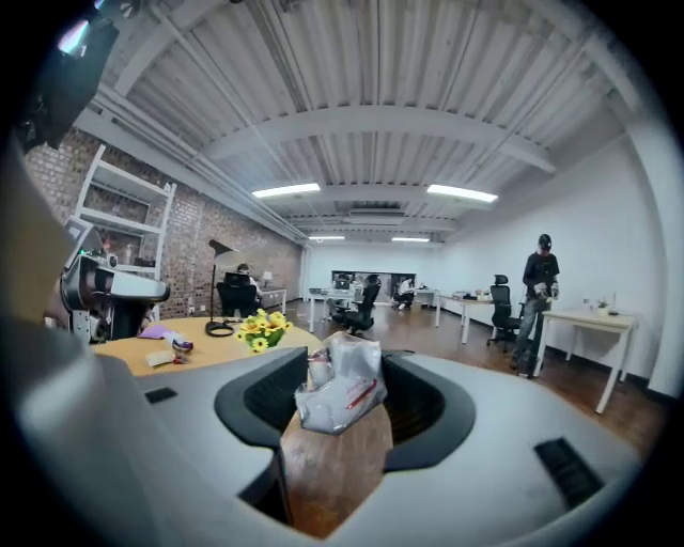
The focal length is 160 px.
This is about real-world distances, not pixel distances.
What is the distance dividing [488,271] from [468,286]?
2.982ft

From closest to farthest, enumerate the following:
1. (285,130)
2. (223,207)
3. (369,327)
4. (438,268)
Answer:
(285,130) → (369,327) → (223,207) → (438,268)

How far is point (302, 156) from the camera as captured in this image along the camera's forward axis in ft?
7.870

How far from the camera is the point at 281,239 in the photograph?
5.585 m

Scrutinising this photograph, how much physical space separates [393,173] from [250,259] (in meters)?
3.864

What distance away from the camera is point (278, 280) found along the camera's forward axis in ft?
17.875

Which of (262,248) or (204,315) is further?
(262,248)

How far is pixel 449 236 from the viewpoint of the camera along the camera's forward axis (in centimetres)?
488.7

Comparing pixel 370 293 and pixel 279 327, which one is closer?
pixel 279 327

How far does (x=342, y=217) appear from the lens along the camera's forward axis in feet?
16.172

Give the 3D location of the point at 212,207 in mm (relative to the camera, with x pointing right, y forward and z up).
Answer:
(-2475, 2597, 1276)

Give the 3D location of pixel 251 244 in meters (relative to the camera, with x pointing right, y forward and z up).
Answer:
(-2.278, 3.952, 0.754)

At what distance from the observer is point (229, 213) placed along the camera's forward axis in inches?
121.01

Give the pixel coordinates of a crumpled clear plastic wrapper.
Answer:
(340, 386)

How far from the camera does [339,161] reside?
99.87 inches

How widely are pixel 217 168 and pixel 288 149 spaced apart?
1188mm

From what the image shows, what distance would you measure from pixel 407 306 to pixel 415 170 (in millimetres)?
4811

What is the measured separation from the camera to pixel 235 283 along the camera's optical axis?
187.3 cm
